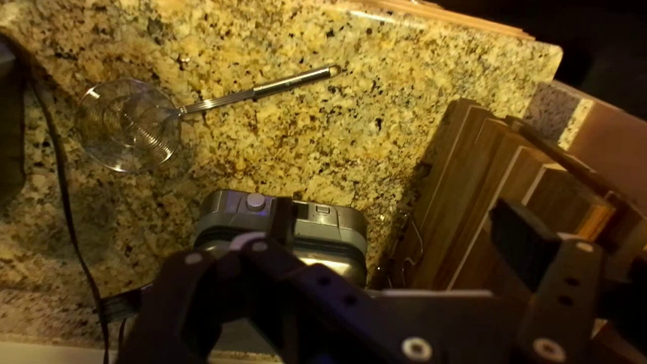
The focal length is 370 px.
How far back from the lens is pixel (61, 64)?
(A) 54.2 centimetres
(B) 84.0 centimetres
(A) 54.2 centimetres

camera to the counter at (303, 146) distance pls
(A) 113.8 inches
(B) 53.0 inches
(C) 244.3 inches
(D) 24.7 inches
(D) 24.7 inches

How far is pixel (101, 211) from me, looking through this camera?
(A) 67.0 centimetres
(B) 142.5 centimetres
(A) 67.0 centimetres

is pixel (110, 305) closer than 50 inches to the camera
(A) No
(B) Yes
(B) Yes

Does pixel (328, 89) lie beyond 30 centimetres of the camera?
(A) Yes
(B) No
(A) Yes

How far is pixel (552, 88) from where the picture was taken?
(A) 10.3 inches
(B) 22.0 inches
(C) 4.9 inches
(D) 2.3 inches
(B) 22.0 inches

